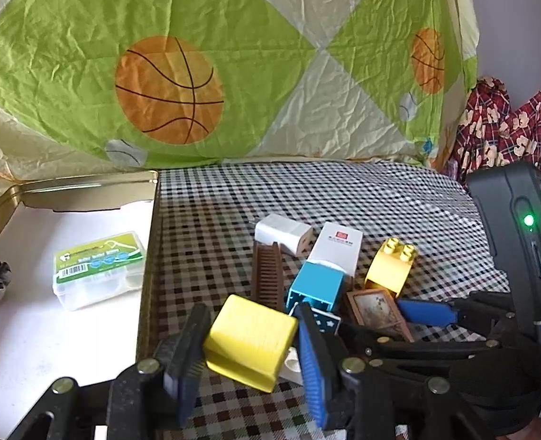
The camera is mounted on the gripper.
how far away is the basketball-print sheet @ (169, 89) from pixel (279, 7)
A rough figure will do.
roughly 21 centimeters

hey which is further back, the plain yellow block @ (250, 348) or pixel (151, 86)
pixel (151, 86)

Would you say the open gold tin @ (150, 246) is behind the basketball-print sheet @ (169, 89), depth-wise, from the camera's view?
no

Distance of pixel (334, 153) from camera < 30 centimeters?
no

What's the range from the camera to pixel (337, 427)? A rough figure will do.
roughly 6 centimeters

